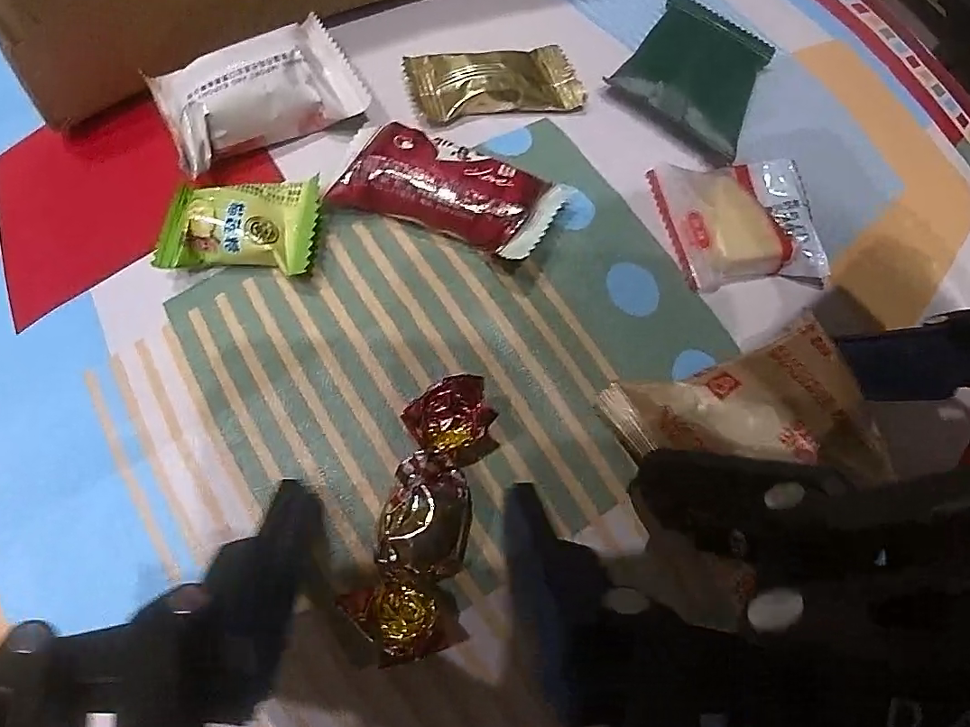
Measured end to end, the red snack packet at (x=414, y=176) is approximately 5.5 cm.
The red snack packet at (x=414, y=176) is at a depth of 13.7 cm.
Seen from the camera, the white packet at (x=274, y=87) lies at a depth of 14.3 cm.
